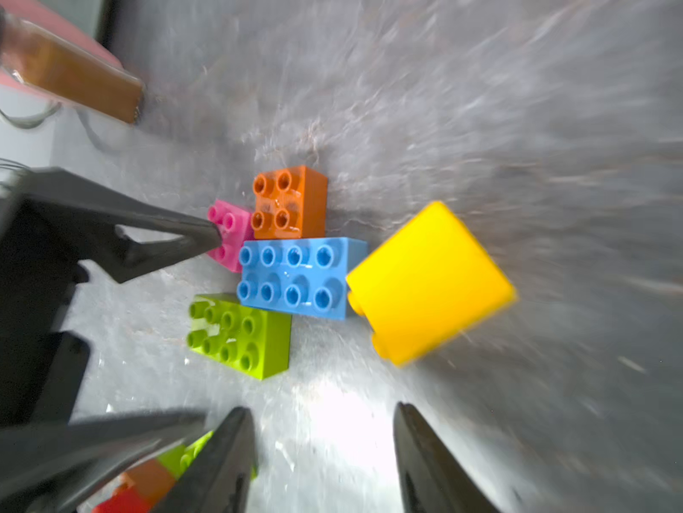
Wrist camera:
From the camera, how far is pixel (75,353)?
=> 5.2 inches
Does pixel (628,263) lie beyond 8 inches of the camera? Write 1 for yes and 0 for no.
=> 0
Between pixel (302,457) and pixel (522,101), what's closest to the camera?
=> pixel (522,101)
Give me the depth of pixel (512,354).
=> 4.0 inches
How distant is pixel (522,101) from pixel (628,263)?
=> 2.3 inches
